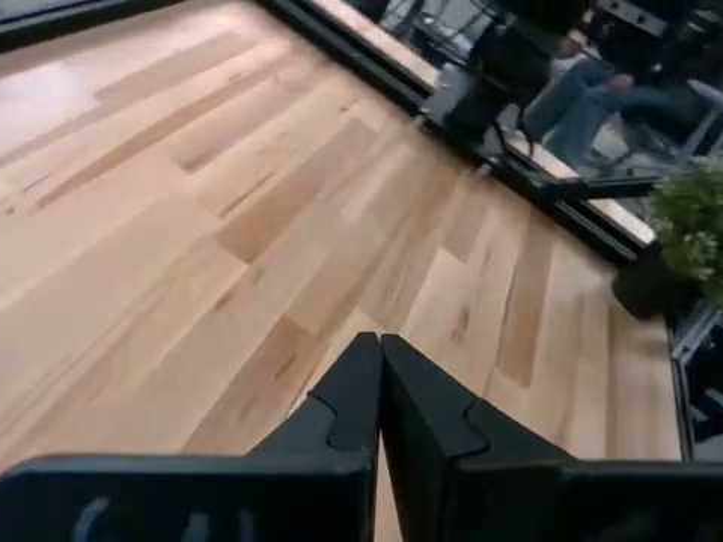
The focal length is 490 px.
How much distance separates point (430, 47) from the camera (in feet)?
8.554

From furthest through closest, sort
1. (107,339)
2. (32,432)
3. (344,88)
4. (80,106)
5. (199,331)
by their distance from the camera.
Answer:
(344,88)
(80,106)
(199,331)
(107,339)
(32,432)

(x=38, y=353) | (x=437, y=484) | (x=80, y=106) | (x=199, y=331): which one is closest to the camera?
(x=437, y=484)

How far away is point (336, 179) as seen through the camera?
1.657ft

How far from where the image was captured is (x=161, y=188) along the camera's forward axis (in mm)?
390

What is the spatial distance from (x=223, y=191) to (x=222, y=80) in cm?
16.8

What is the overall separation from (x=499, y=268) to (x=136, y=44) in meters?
0.447

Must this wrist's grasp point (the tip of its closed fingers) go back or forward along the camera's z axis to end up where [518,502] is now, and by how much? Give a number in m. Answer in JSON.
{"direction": "back", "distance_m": 0.065}

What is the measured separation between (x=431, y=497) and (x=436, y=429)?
1.1 centimetres

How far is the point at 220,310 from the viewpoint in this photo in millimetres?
349

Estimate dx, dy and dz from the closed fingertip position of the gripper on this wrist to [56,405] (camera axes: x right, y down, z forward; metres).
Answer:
(-0.176, 0.056, 0.154)

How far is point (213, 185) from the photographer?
0.419 m

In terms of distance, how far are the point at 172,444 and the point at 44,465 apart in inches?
10.94

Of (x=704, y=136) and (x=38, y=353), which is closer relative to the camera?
(x=38, y=353)

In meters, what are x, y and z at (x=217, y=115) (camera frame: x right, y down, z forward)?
(-0.143, -0.155, 0.478)

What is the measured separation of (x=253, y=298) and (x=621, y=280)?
48.4cm

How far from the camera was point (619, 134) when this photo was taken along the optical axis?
2496 millimetres

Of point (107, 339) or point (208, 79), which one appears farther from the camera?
point (208, 79)

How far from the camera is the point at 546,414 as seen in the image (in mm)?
441

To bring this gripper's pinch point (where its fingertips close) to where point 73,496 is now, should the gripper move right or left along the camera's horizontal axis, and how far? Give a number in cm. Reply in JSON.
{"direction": "left", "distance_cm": 2.6}

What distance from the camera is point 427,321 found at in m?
0.442

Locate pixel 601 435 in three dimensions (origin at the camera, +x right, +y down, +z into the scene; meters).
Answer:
(0.223, 0.154, 0.459)

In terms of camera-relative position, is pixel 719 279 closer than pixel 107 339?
No

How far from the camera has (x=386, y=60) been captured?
2.278 ft

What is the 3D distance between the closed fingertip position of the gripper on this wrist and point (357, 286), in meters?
0.318

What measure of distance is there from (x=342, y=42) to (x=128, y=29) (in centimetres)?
28.5

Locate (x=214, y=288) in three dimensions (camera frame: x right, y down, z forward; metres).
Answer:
(-0.109, 0.013, 0.358)
